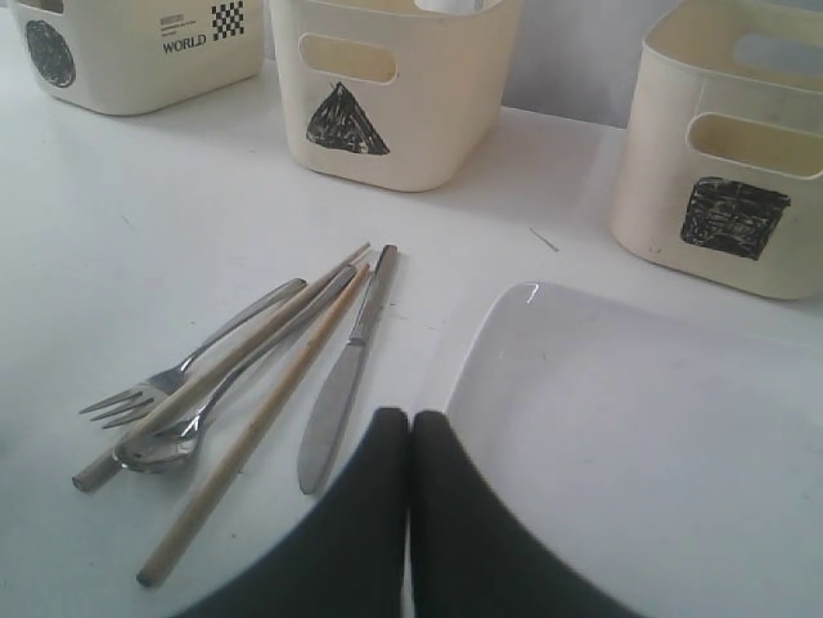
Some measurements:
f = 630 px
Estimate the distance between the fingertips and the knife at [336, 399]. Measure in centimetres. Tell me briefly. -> It measures 24.4 cm.
